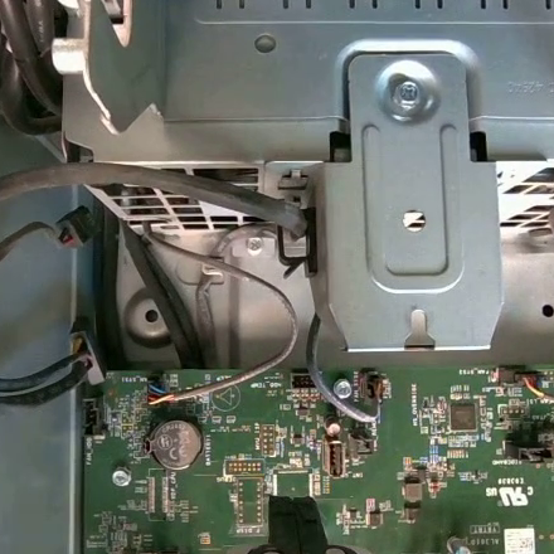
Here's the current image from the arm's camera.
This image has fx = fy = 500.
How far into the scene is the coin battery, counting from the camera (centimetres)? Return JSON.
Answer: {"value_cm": 20.5}
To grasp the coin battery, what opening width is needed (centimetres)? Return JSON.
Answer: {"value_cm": 2.1}
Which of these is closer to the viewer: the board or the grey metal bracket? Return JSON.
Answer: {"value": "grey metal bracket"}
